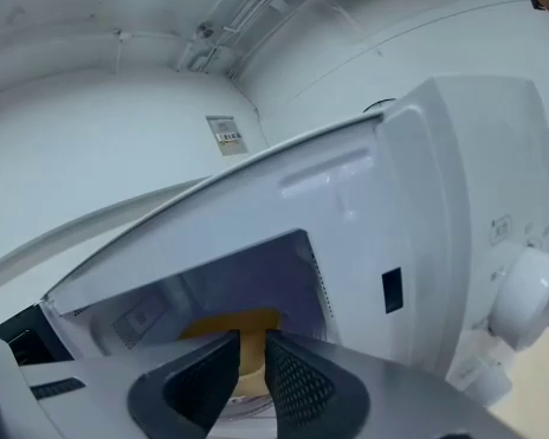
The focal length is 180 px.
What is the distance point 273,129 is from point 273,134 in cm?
7.0

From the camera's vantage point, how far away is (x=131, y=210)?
4.276 ft

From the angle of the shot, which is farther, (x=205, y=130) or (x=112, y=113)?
(x=205, y=130)

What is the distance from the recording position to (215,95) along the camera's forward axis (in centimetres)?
213.2

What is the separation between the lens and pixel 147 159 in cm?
137.8

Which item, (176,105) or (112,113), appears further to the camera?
(176,105)

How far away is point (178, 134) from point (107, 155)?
0.76m

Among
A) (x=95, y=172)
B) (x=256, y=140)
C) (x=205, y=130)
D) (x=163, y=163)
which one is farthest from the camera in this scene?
(x=256, y=140)

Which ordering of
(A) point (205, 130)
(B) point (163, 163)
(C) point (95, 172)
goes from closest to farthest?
(C) point (95, 172) → (B) point (163, 163) → (A) point (205, 130)

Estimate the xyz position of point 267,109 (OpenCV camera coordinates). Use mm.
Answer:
(-63, -1644, 2473)

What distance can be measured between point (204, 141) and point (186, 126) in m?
0.26

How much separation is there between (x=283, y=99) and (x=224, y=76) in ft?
3.39

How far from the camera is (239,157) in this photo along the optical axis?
7.326 ft

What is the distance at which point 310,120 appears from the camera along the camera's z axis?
2202 mm

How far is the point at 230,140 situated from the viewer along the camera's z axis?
85.40 inches

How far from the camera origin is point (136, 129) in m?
1.32

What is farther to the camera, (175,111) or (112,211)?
(175,111)

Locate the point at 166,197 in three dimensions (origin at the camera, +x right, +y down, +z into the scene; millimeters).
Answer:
(-1065, -244, 1572)

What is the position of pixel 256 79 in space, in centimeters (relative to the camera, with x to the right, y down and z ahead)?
(-21.9, -212.9, 236.3)

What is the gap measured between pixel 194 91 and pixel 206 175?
118.5 cm

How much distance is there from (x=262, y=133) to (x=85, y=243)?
2641mm

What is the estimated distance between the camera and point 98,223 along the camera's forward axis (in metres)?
1.07

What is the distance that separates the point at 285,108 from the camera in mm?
2323
